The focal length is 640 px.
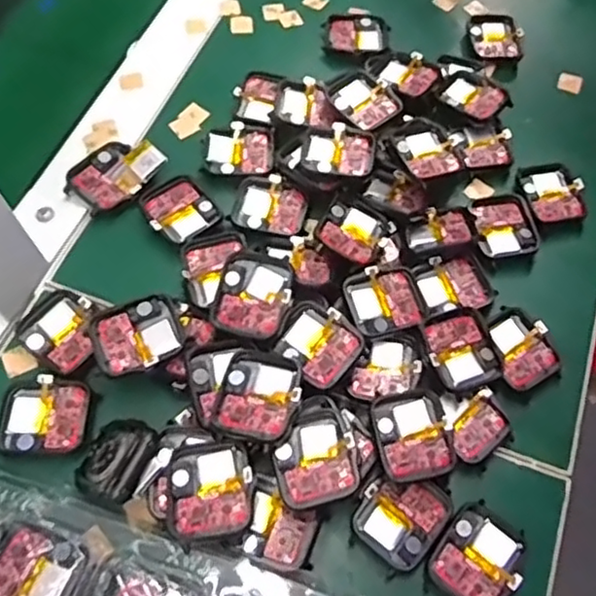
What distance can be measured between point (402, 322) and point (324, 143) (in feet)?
0.389

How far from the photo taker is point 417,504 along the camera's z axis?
0.306m

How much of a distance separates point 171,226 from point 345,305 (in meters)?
0.114

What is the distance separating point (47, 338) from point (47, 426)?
0.047m

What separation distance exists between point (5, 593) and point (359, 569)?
15.5 centimetres

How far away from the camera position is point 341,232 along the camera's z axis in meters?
0.356

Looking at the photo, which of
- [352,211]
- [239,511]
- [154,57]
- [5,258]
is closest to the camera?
[239,511]

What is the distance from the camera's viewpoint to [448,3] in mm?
473

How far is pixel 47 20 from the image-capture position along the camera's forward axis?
152.8cm

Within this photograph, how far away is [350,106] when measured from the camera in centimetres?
39.6

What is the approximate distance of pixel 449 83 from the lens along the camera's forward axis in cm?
41.5

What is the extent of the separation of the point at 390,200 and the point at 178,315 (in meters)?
0.141

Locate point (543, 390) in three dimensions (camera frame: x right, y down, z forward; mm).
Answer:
(132, 50, 338)

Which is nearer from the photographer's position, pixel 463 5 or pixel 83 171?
pixel 83 171

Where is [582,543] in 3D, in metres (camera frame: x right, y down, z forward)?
(0.432, 0.371, 0.952)

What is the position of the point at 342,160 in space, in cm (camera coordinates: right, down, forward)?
(2.6, -8.1, 37.3)

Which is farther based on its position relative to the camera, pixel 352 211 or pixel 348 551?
pixel 352 211

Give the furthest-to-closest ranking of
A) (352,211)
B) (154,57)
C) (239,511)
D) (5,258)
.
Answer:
(154,57) → (352,211) → (5,258) → (239,511)

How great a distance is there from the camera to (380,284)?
34.8cm

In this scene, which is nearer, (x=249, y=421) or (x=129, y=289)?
(x=249, y=421)

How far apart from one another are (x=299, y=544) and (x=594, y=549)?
2.748 feet

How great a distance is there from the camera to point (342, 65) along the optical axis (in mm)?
432

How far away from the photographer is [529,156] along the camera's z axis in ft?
1.315
